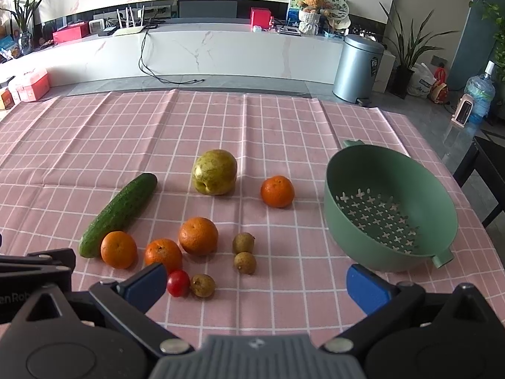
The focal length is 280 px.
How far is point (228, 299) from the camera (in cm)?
29.9
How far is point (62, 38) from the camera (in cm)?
140.5
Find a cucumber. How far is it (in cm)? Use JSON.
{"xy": [134, 196], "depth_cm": 35.0}
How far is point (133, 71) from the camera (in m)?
1.586
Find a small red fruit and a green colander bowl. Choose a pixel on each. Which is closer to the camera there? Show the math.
Small red fruit: at (178, 280), depth ≈ 28.4 cm
Green colander bowl: at (388, 212), depth ≈ 41.3 cm
Depths: 28.4 < 41.3
Answer: small red fruit
